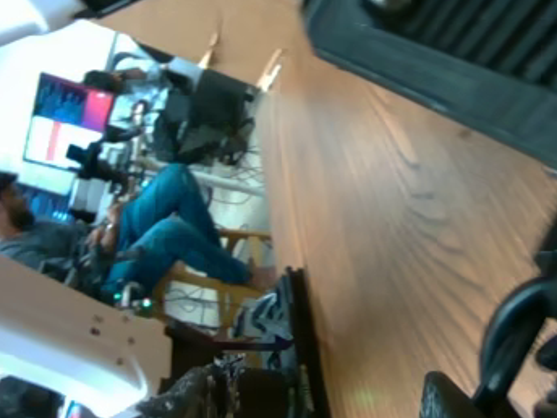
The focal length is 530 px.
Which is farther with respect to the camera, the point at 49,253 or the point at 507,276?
the point at 49,253

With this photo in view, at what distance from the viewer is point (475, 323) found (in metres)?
0.33

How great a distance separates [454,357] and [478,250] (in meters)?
0.07

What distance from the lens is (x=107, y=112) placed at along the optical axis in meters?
2.88

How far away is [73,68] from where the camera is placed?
3654mm

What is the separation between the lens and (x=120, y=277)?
6.391ft

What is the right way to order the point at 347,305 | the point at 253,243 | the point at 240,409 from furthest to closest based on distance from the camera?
1. the point at 253,243
2. the point at 347,305
3. the point at 240,409

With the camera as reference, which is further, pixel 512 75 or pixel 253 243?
pixel 253 243

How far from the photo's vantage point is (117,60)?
12.722 ft

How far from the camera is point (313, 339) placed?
1.694 feet

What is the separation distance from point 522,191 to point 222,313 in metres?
1.88

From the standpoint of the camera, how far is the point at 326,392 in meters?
0.47

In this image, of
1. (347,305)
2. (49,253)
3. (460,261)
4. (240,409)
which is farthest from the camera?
(49,253)

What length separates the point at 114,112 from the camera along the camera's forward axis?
2.93 metres

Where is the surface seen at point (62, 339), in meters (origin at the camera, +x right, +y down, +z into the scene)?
(-0.136, 0.083, 0.347)

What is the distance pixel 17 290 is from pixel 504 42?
33.1 centimetres

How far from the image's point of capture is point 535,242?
0.30 m

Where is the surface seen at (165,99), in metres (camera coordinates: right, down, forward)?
(-0.798, -0.790, 3.860)

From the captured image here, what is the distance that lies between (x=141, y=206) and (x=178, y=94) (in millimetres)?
1830

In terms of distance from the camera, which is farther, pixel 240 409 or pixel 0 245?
pixel 0 245

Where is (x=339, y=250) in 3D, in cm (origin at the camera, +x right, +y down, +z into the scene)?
(6.2, 4.1, 52.5)

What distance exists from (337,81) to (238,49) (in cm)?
28.2
